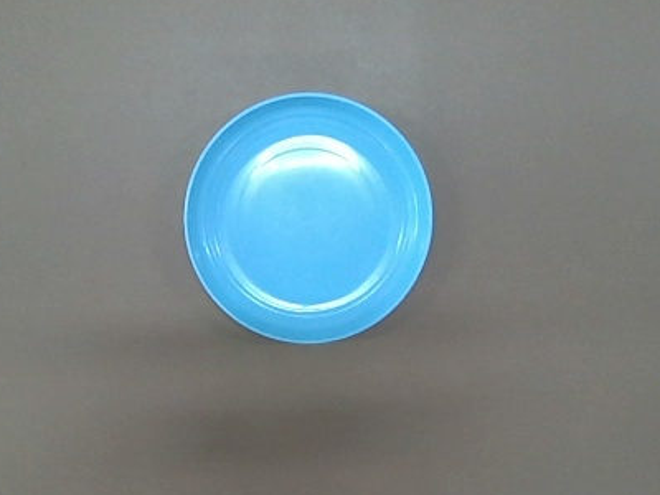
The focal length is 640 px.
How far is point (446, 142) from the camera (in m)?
0.517
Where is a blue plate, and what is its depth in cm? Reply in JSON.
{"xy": [309, 205], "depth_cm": 52.4}
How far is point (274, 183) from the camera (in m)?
0.521
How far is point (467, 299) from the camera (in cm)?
54.4
